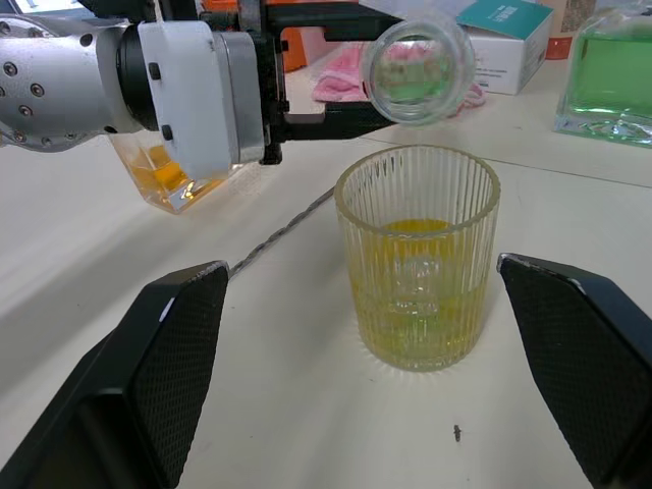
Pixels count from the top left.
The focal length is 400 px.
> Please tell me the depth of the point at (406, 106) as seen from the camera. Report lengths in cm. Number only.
18.5
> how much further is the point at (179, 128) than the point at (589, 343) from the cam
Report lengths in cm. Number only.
8.1
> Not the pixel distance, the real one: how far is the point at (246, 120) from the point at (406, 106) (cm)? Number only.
7.5
